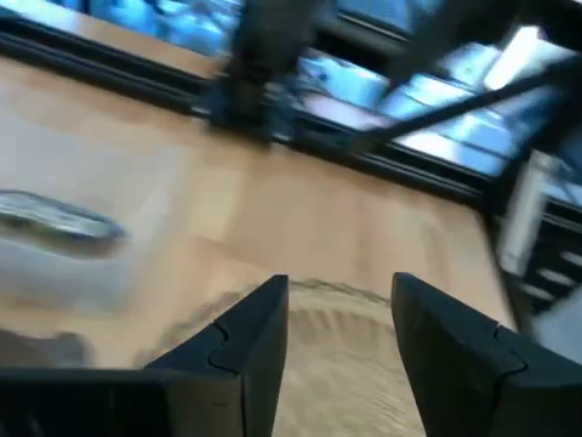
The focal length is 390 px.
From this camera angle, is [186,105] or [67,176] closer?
[67,176]

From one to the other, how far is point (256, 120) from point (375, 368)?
0.33 metres

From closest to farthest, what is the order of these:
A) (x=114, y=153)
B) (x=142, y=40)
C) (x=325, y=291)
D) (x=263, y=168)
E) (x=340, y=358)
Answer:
(x=340, y=358), (x=325, y=291), (x=114, y=153), (x=263, y=168), (x=142, y=40)

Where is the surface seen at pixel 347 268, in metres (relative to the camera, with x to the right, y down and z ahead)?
(0.059, 0.053, 0.413)

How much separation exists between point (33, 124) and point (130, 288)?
9.24 inches

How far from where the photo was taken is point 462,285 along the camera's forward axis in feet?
1.47

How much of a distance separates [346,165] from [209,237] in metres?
0.24

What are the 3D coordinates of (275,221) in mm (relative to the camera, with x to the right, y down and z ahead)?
(-17, 3, 429)

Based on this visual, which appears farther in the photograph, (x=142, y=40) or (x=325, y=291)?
(x=142, y=40)

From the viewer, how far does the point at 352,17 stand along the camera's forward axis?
2.459 ft

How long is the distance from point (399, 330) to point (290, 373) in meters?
0.23

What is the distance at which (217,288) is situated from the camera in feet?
1.15

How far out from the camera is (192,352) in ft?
0.21

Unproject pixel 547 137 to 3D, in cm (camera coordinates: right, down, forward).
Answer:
(31.5, -9.9, 47.9)

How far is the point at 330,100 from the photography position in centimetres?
62.2

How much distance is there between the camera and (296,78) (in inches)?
19.64

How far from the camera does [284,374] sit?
30.8 cm

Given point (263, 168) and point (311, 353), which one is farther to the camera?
point (263, 168)

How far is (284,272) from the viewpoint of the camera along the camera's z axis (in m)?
0.38

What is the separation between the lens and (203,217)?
40.3 cm

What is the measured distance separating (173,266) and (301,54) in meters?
0.28

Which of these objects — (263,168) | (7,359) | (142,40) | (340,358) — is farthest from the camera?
(142,40)

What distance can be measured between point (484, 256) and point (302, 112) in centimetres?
31.1
